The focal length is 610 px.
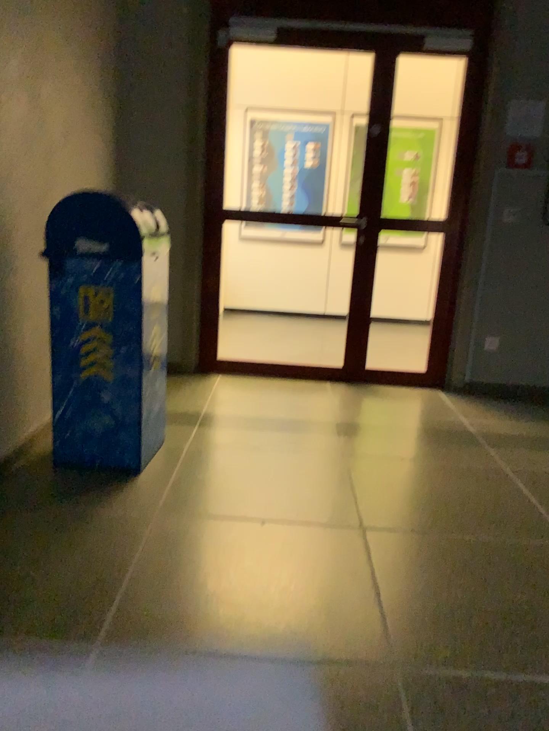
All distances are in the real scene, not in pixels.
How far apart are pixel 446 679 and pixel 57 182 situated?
2.49 meters

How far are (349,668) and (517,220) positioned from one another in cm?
312

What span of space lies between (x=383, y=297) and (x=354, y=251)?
98 cm

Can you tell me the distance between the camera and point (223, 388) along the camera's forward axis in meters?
3.83

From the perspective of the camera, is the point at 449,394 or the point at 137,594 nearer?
the point at 137,594

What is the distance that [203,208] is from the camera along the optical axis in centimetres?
388

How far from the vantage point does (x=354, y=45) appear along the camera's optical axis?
3.64 metres

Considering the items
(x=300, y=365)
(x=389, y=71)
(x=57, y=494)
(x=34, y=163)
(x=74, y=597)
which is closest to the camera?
(x=74, y=597)

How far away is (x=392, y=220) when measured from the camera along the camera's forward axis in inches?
156

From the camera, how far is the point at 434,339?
13.3 ft

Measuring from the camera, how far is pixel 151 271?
8.02ft

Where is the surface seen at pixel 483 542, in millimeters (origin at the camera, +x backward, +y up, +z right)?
(-2102, -643, 728)

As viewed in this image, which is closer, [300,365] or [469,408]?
[469,408]

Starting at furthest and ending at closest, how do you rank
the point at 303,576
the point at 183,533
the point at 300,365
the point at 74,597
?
the point at 300,365 → the point at 183,533 → the point at 303,576 → the point at 74,597

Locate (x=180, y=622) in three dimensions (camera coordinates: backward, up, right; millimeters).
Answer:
(-1587, -695, -244)

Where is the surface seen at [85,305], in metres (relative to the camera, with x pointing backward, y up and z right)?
(-2.30, 0.20, -0.71)

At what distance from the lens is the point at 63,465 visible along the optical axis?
97.1 inches

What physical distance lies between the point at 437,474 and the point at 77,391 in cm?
158

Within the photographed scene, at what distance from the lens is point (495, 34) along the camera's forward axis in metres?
3.68

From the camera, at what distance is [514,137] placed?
3.68 m

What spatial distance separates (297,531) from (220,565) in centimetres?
34

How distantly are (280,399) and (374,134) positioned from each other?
1.77 metres

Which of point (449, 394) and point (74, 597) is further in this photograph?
point (449, 394)
